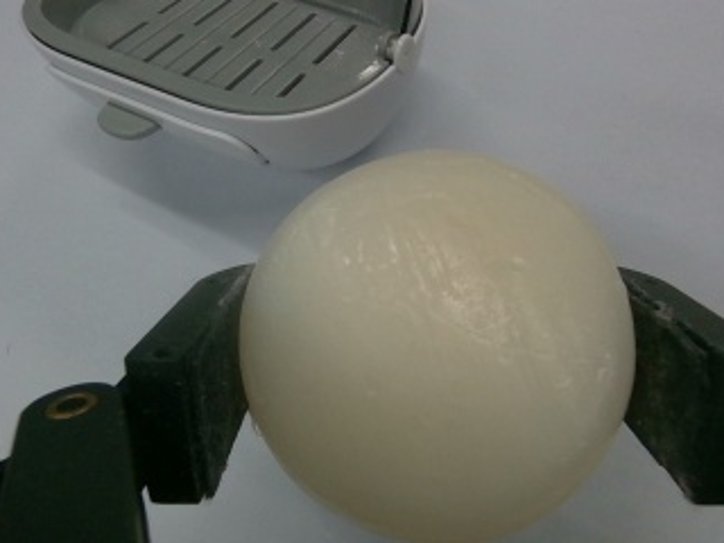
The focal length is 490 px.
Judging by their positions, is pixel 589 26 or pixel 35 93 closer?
pixel 589 26

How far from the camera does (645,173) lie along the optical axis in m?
0.156

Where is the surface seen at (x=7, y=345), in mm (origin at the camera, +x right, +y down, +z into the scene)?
(-125, 26, 179)

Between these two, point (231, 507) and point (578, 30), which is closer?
point (231, 507)

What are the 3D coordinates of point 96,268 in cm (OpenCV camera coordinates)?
(-9.7, -0.1, 18.4)

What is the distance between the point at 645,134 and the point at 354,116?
0.100 metres

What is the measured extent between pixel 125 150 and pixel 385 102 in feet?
0.381

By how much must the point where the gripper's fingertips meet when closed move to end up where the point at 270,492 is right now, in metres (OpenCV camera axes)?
(-0.041, 0.057, 0.032)

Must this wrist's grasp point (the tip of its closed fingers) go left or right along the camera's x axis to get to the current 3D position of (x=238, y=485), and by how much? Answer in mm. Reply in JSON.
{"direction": "left", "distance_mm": 50}

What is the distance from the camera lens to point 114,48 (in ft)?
0.546

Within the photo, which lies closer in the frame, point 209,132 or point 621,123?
point 209,132

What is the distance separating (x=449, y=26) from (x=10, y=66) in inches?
7.97

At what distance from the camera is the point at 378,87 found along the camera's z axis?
139 mm

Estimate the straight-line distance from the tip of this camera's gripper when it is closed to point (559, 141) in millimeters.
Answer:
92

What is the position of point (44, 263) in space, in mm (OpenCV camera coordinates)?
(-119, -3, 189)

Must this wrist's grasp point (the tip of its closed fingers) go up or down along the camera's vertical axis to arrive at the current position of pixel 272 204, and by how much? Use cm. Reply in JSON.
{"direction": "up", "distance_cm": 3.0}

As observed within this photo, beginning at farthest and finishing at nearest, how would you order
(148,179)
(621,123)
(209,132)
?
(148,179), (621,123), (209,132)

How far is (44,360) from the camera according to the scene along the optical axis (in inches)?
6.85

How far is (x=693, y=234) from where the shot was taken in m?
0.146

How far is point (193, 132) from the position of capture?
14.0 centimetres

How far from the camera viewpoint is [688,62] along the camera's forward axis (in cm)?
16.7

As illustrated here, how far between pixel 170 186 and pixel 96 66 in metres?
0.054

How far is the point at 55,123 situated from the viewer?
8.49 inches

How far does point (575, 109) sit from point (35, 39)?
6.87 inches

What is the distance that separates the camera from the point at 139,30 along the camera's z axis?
172 mm

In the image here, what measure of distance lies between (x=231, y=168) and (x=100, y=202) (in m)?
0.054

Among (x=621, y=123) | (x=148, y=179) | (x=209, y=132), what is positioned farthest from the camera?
(x=148, y=179)
